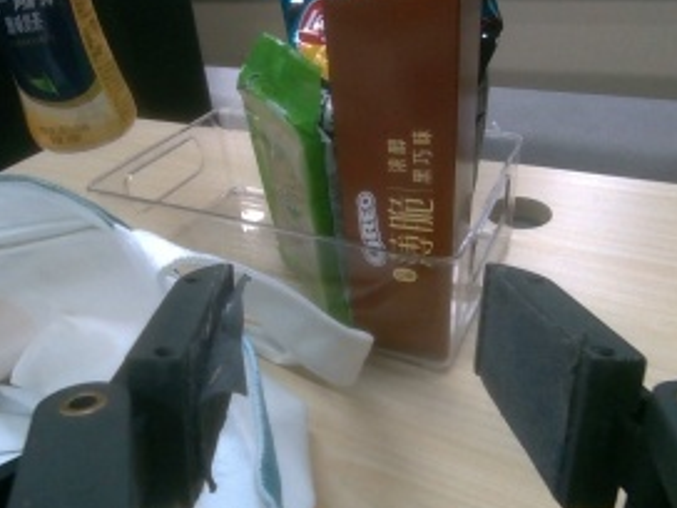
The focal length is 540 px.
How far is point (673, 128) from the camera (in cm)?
190.9
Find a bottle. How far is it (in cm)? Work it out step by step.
Pixel: (75, 98)
Opposite edges: (10, 65), (101, 31)
Size in the image = √((101 − 10)² + (65 − 31)²) = 97 px
True size ≈ 4.9 cm
Depth = focal length × true size ÷ size in the image = 540 × 4.9 ÷ 97 = 27.3 cm
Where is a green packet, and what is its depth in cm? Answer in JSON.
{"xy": [280, 90], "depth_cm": 27.7}
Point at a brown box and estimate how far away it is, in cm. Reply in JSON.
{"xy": [401, 11], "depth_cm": 20.1}
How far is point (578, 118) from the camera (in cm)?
206.6
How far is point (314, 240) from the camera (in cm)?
28.4
